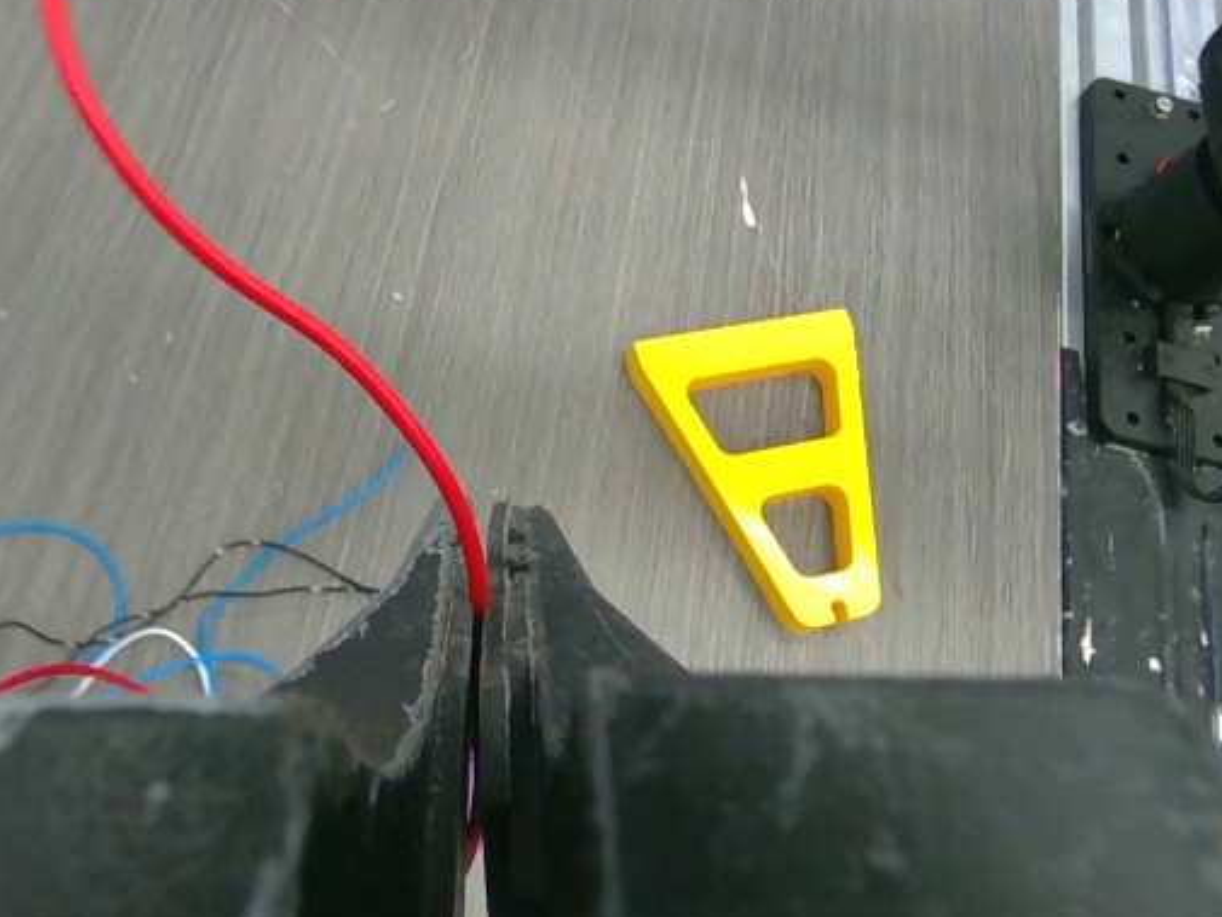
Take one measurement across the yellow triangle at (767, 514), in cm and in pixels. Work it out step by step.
True size ≈ 12.1 cm
Endpoints: (738, 324), (785, 623)
Size in the image = sqrt((785 - 738)^2 + (623 - 324)^2) = 303 px
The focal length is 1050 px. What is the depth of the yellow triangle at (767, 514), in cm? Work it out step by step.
Distance = focal length * true size / size in the image = 1050 * 12.1 / 303 = 41.9 cm
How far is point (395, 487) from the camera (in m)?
0.40
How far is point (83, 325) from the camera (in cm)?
40.7
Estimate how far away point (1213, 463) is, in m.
0.45
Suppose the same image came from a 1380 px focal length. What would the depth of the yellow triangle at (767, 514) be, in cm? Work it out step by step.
Distance = focal length * true size / size in the image = 1380 * 12.1 / 303 = 55.1 cm
